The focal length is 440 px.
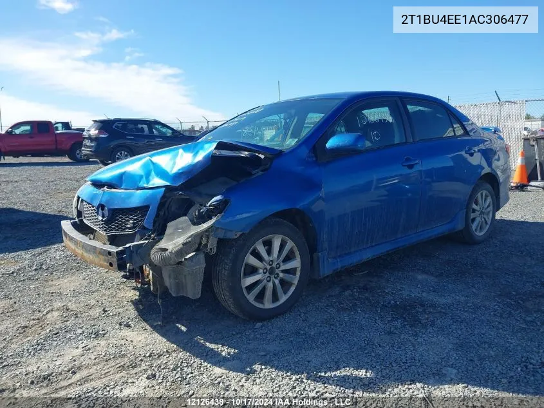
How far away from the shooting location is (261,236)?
328 centimetres

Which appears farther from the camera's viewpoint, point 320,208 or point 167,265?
point 320,208

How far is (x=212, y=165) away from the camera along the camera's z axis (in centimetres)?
343

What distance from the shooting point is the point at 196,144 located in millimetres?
3629

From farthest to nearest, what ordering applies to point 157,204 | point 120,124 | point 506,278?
point 120,124 > point 506,278 > point 157,204

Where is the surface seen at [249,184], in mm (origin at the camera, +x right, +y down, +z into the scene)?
(-167, -143, 3303)

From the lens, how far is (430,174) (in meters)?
4.50

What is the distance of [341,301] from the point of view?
377 centimetres

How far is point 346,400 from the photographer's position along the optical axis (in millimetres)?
2482

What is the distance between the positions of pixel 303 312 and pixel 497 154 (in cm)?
358

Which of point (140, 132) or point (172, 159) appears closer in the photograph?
point (172, 159)

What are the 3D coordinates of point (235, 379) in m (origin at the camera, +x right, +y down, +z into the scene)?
(-0.22, 1.07, 2.70)

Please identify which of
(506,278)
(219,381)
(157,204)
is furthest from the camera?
(506,278)

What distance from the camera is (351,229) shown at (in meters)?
3.82

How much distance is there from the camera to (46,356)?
303 cm

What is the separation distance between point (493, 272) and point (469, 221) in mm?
905

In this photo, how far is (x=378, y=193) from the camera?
13.0ft

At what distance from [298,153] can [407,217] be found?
139 cm

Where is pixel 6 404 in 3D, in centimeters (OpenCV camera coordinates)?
(-151, 114, 252)

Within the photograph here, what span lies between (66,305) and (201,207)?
159cm

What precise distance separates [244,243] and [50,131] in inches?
760

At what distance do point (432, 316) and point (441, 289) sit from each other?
2.02ft

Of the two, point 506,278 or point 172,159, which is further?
point 506,278
